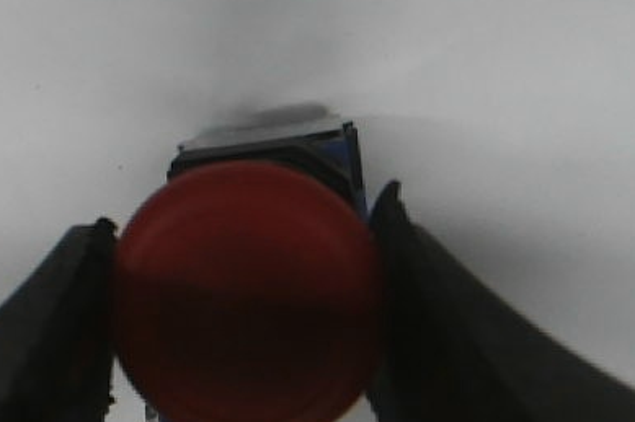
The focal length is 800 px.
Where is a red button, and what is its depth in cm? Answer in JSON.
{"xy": [247, 279], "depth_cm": 10.9}
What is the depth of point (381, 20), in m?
0.184
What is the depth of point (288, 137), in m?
0.160
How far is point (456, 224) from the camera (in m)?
0.188
